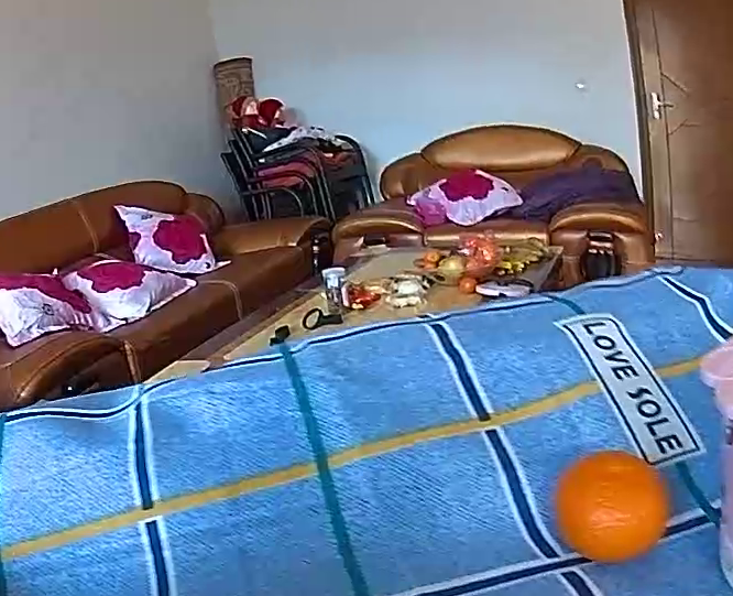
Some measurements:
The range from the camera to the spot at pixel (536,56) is 149in.
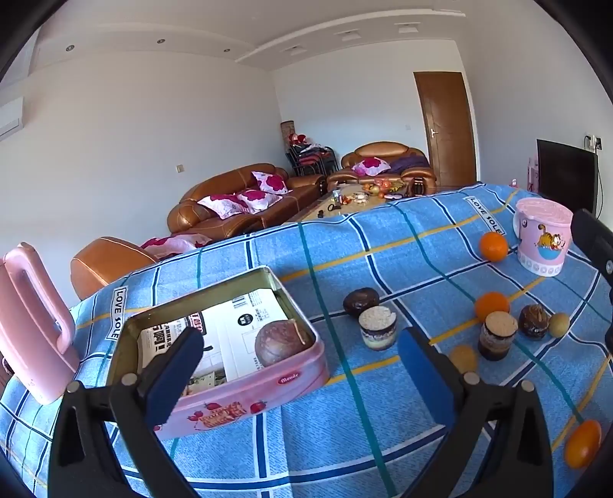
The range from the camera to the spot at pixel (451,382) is 2in.
